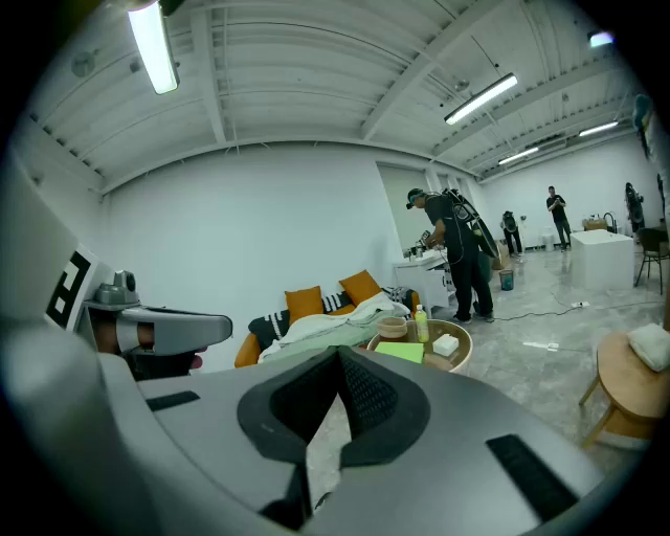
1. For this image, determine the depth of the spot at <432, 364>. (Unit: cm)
61.7 centimetres.
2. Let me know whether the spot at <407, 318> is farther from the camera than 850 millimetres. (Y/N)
Y.
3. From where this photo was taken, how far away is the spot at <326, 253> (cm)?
187.2 centimetres.
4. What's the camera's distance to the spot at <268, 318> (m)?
1.542 metres.
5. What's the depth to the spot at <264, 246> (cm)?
162.4 centimetres.
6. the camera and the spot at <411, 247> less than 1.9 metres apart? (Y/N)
N.
